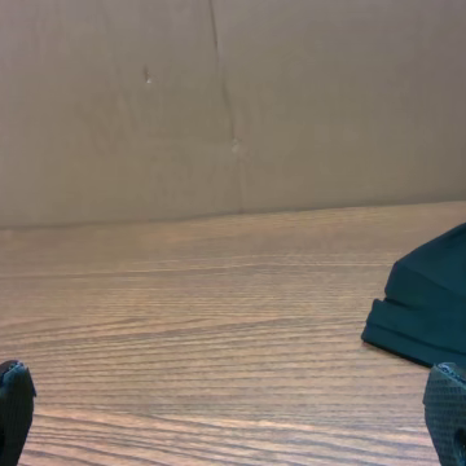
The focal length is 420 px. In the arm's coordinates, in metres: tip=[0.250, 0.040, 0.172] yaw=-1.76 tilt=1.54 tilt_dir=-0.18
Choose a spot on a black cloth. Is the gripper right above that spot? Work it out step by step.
Black cloth: at (445, 317)
Spot straight below the gripper: below the picture
Gap right in the picture ~ 0.162 m
Gap up in the picture ~ 0.222 m
Picture right, in the arm's axes = (cos(yaw), sin(yaw)) = (cos(-1.76), sin(-1.76)) = (-0.188, -0.982)
Picture up, in the arm's axes = (-sin(yaw), cos(yaw)) = (0.982, -0.188)
Move = gap right * picture right + gap up * picture up = 0.162 * (-0.188, -0.982) + 0.222 * (0.982, -0.188) = (0.188, -0.201) m
New position = tip + move = (0.250, 0.040) + (0.188, -0.201) = (0.438, -0.161) m
Distance to move = sqrt(0.188**2 + (-0.201)**2) = 0.275 m
Lined up (within 0.02 m)? 0.275 >= 0.02, so no
